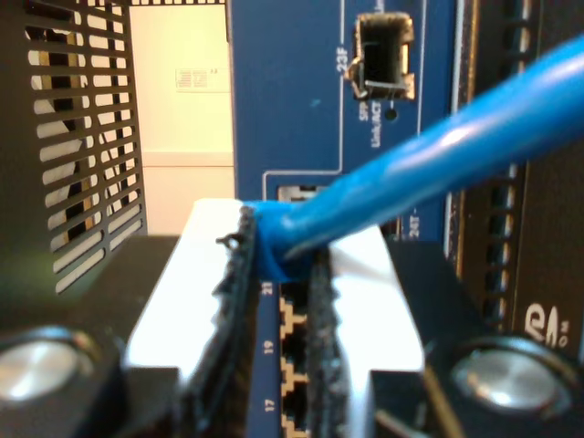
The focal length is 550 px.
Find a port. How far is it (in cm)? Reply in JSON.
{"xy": [378, 73], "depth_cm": 11.3}
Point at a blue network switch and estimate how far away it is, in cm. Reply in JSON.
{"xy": [303, 132], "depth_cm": 11.7}
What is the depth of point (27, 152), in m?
0.33
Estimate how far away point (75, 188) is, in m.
0.40
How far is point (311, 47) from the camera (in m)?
0.11
